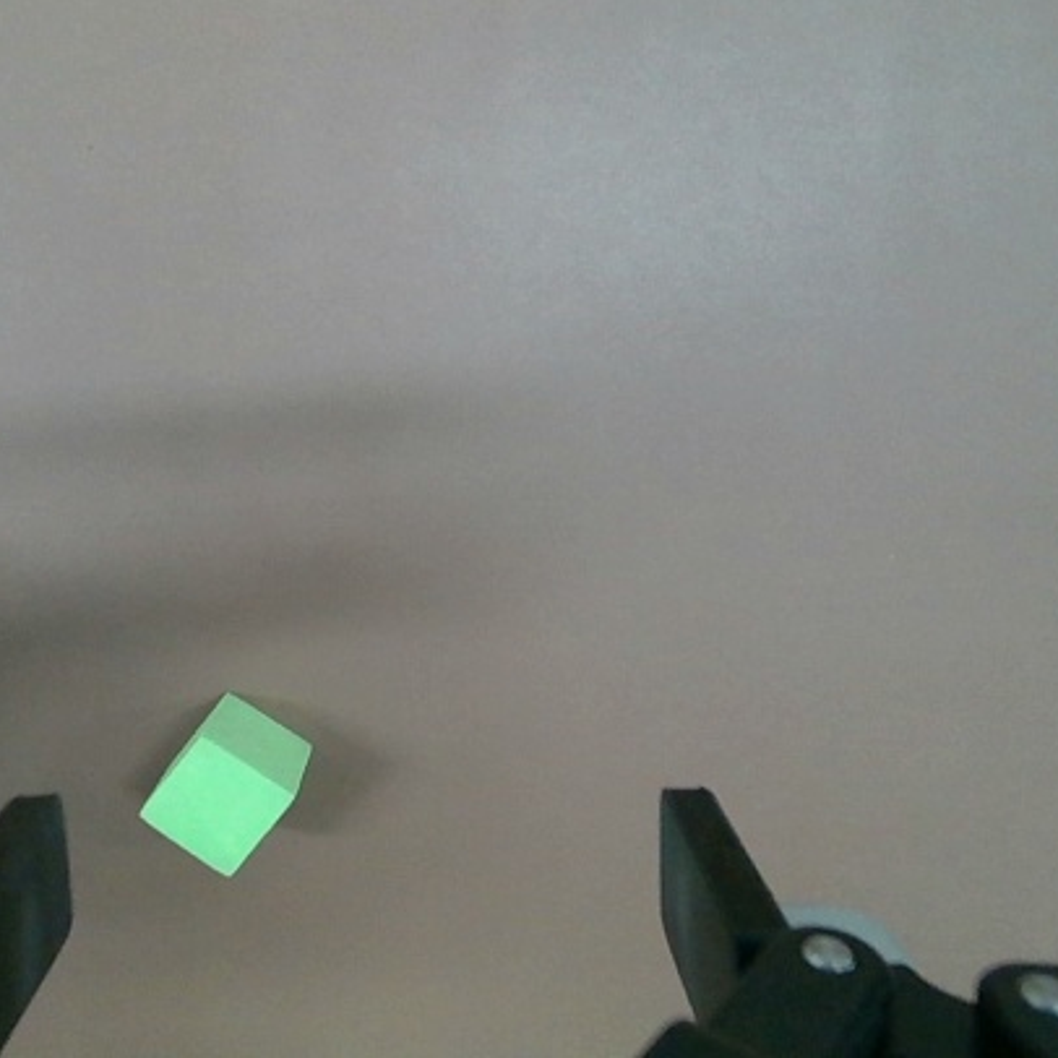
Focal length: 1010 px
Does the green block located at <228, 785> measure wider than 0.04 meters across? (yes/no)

Yes.

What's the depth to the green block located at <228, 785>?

0.519 meters.

